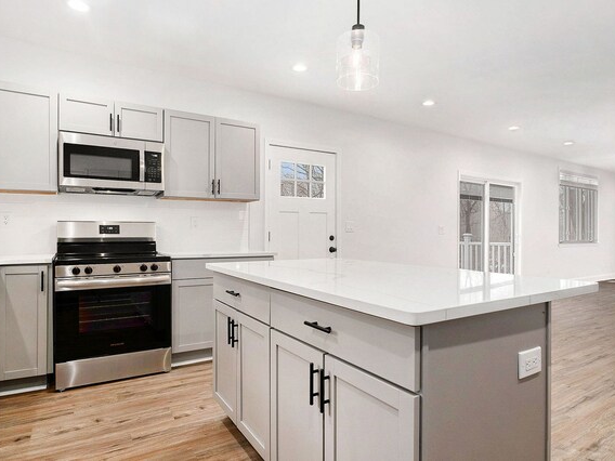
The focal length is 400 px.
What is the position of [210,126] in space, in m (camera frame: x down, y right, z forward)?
(-0.96, -0.89, 3.64)

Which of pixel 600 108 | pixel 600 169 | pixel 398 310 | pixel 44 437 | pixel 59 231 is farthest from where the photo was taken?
pixel 600 169

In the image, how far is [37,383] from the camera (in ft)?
9.39

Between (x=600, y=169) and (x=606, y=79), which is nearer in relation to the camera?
(x=606, y=79)

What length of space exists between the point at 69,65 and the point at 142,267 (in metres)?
1.86

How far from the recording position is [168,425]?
230 cm

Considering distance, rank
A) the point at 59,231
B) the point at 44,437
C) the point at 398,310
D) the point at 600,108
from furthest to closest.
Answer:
the point at 600,108 > the point at 59,231 > the point at 44,437 > the point at 398,310

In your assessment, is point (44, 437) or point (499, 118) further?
point (499, 118)

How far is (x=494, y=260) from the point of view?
22.8 ft

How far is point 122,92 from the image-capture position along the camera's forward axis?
356 cm

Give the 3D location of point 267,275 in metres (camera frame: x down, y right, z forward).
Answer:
(0.20, -0.18, 1.77)

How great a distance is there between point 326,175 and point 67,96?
108 inches

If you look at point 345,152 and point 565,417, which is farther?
point 345,152

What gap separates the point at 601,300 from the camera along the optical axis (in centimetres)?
650

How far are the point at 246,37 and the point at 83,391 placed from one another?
287 cm

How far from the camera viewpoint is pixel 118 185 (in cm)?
320

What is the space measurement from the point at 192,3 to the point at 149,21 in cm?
42

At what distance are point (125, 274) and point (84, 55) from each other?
1.95m

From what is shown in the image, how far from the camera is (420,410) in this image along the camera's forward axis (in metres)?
1.04

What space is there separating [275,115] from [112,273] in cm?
243

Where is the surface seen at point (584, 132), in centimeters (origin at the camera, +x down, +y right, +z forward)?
(-143, 402, 589)

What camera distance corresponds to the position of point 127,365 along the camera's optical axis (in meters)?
3.01

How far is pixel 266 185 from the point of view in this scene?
4316 millimetres
